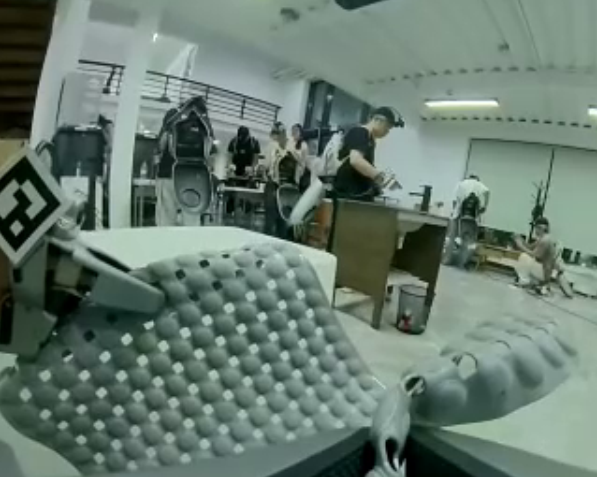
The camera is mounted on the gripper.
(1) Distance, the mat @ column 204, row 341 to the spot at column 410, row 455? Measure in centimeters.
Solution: They're about 26.5 cm apart.
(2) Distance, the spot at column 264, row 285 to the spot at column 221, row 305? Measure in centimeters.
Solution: They're about 5.6 cm apart.
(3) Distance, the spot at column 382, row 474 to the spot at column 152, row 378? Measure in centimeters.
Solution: They're about 26.7 cm apart.
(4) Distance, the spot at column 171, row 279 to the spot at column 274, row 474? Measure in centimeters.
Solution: They're about 26.7 cm apart.
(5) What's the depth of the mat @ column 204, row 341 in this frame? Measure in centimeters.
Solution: Depth: 29.9 cm.
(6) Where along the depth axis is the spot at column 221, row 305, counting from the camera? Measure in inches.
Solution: Its depth is about 12.5 in.
